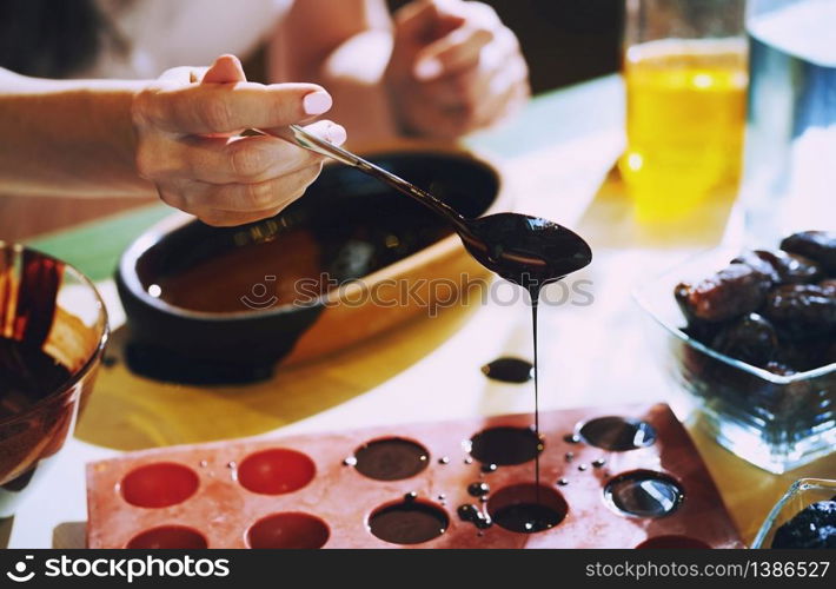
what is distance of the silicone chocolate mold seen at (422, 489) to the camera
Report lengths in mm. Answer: Looks like 666mm.
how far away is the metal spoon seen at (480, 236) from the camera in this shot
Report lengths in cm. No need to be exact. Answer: Roughly 68cm.
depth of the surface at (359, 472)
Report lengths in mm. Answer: 680mm.
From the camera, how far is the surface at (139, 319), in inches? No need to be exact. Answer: Close to 30in.
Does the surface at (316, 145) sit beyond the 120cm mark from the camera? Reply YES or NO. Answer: NO
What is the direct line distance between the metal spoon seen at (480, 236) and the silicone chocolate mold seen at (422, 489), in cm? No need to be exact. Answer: That's roughly 11cm.
